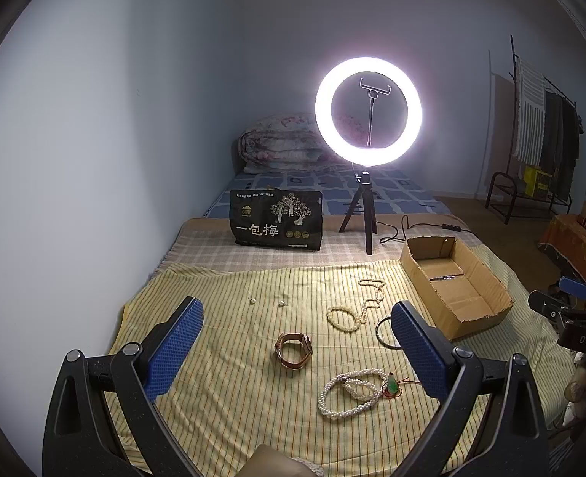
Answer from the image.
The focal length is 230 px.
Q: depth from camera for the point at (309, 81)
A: The camera is 138 cm from the point at (309, 81).
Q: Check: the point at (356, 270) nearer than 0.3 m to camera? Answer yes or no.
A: no
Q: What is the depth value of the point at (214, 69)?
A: It's 81 cm away.
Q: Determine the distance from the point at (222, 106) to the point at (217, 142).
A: About 20 cm, straight-line.
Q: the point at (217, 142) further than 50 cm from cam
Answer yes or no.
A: yes
